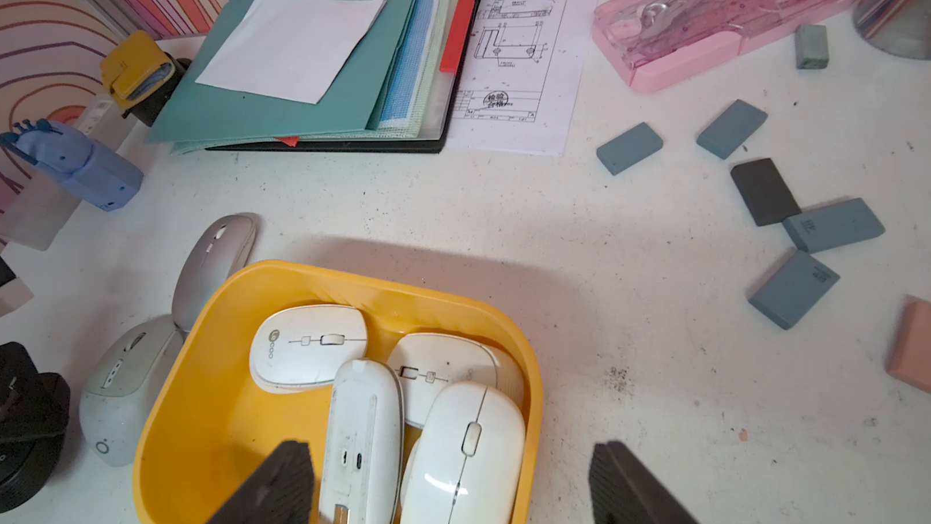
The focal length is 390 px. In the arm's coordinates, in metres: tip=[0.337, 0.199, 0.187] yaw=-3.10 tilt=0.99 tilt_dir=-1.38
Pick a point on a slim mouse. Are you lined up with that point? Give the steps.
Slim mouse: at (217, 257)
Spot straight below the gripper: (517, 472)
Error right in the image ≈ -0.270 m
Error up in the image ≈ 0.163 m
Image right, in the arm's axes = (cos(yaw), sin(yaw)) = (cos(-3.10), sin(-3.10)) = (-0.999, -0.042)
Image up, in the arm's axes = (-sin(yaw), cos(yaw)) = (0.042, -0.999)
Move = error right * image right + error up * image up = -0.270 * (-0.999, -0.042) + 0.163 * (0.042, -0.999) = (0.277, -0.151) m
New position = tip + move = (0.337, 0.199) + (0.277, -0.151) = (0.614, 0.048) m
Distance to move = sqrt(0.277^2 + (-0.151)^2) = 0.315 m
Lined up (within 0.02 m)? 0.315 >= 0.02, so no
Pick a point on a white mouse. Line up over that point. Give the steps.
White mouse: at (309, 339)
Spot straight below the gripper: (517, 472)
Error right in the image ≈ -0.151 m
Error up in the image ≈ 0.081 m
Image right, in the arm's axes = (cos(yaw), sin(yaw)) = (cos(-3.10), sin(-3.10)) = (-0.999, -0.042)
Image up, in the arm's axes = (-sin(yaw), cos(yaw)) = (0.042, -0.999)
Move = error right * image right + error up * image up = -0.151 * (-0.999, -0.042) + 0.081 * (0.042, -0.999) = (0.154, -0.075) m
New position = tip + move = (0.337, 0.199) + (0.154, -0.075) = (0.491, 0.124) m
Distance to move = sqrt(0.154^2 + (-0.075)^2) = 0.171 m
Lined up to begin with (within 0.02 m)? 0.171 >= 0.02, so no
